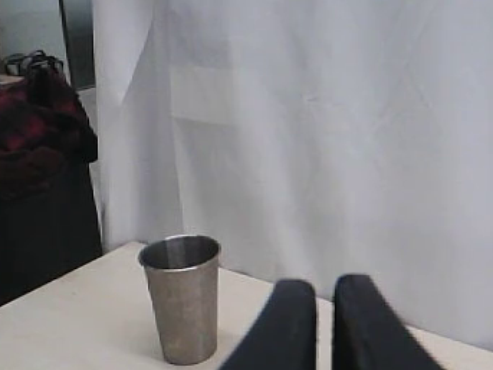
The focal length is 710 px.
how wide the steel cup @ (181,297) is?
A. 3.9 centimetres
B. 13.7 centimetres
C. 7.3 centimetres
C
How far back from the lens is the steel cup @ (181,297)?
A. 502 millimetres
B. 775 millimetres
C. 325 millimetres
B
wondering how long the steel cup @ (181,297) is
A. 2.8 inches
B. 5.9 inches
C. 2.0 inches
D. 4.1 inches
B
